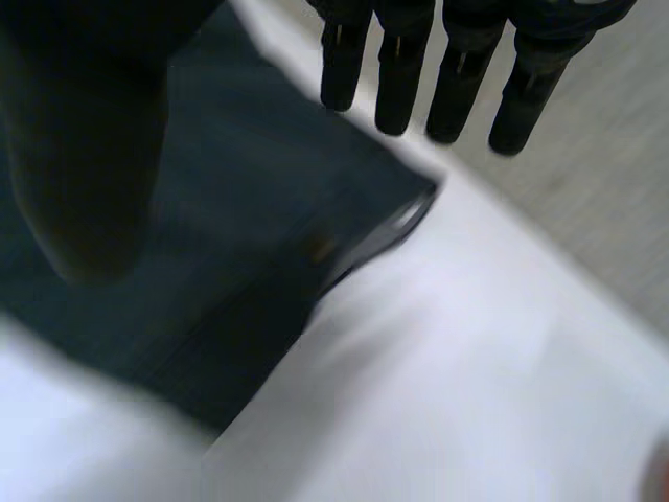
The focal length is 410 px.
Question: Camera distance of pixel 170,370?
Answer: Approx. 20.9 centimetres.

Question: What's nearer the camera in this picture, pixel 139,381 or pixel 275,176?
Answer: Pixel 139,381.

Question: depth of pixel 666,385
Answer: Approx. 44.3 centimetres.

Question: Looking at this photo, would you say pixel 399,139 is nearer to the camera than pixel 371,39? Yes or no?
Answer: Yes.

